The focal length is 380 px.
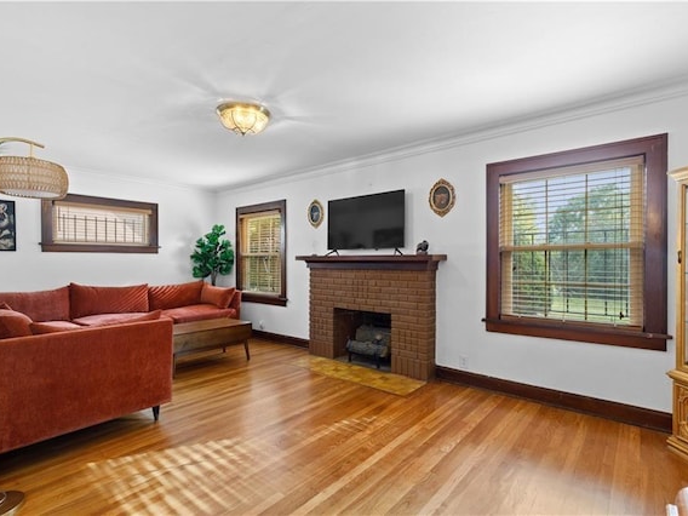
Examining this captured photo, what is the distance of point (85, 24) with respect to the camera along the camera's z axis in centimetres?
197

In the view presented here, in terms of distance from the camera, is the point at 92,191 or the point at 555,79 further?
the point at 92,191

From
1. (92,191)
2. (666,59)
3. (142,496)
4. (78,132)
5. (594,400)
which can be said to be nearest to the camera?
(142,496)

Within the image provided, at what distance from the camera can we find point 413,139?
3.96 meters

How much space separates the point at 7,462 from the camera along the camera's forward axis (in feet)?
7.33

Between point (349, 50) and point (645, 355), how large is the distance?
298 centimetres

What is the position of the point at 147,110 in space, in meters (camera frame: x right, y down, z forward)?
(-1.61, -1.20, 3.10)

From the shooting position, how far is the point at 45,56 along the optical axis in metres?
2.25

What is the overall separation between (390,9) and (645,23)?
135cm

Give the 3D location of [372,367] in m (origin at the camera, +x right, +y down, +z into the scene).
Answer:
(0.31, 1.22, 4.29)

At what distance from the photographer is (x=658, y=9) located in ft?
6.36

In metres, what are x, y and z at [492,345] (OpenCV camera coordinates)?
(1.38, 0.82, 3.62)

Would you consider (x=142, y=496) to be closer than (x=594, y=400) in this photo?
Yes

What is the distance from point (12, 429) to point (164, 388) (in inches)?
35.1

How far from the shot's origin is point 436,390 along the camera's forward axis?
3.60 meters

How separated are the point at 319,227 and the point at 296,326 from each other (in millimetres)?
1435

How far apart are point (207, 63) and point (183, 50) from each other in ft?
0.59

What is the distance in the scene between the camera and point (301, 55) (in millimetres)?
2293

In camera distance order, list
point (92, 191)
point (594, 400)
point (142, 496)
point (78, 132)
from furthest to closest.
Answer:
1. point (92, 191)
2. point (78, 132)
3. point (594, 400)
4. point (142, 496)

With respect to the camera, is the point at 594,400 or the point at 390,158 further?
the point at 390,158

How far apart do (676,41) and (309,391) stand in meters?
3.53

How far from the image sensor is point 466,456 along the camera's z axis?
2419 mm

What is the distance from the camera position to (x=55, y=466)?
2.19 metres
